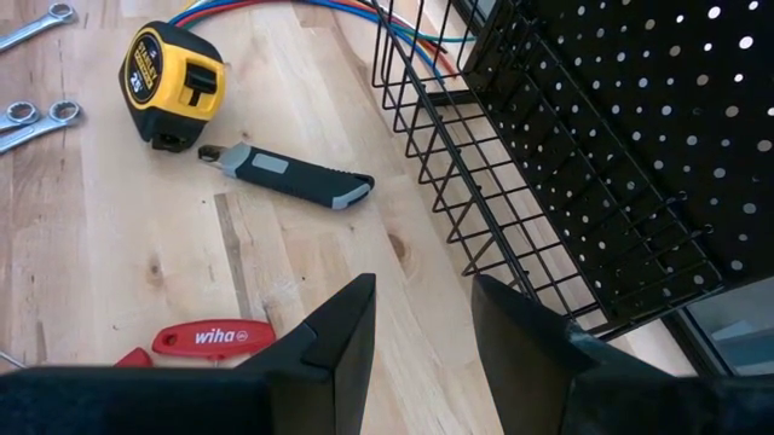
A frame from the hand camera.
Looking at a transparency of this image from its reverse side, is the tape measure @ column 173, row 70 to the left or right?
right

If you stood in front of the camera, facing it, which way, left or right, would you turn your head to look straight at the tape measure?
right

